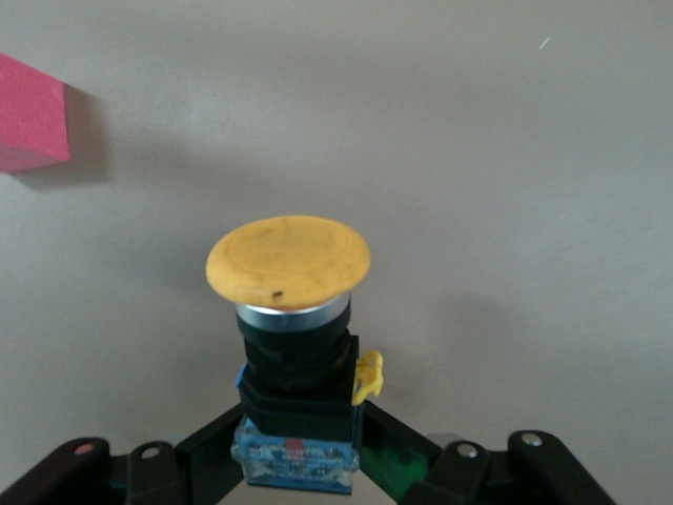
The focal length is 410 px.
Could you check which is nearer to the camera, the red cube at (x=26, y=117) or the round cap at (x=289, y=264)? round cap
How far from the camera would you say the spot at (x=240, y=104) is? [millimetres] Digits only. 261
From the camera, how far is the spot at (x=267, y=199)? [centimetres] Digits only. 25.6
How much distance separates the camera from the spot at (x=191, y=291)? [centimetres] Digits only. 26.9
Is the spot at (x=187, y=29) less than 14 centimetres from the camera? no
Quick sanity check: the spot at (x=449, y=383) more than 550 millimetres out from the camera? no
